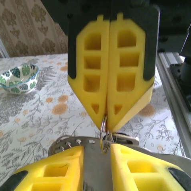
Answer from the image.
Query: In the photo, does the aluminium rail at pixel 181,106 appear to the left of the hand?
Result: no
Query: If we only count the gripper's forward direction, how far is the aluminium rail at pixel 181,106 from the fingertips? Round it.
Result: Moving straight along its axis, the tool tip reaches the level of the aluminium rail at pixel 181,106 after 0.22 metres.
